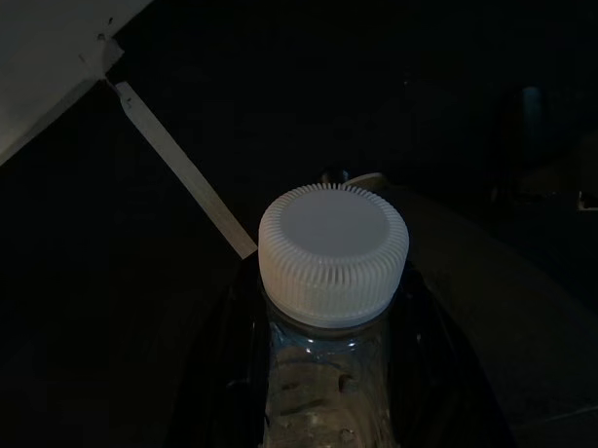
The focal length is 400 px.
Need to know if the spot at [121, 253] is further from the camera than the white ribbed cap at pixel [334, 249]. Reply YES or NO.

YES

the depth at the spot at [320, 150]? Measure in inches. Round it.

approx. 24 in

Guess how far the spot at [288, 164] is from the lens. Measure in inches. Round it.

approx. 24 in

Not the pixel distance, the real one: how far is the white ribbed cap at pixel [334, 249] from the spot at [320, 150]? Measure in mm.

approx. 540 mm

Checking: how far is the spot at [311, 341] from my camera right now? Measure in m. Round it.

approx. 0.08 m

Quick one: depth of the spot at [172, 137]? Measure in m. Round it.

approx. 0.59 m

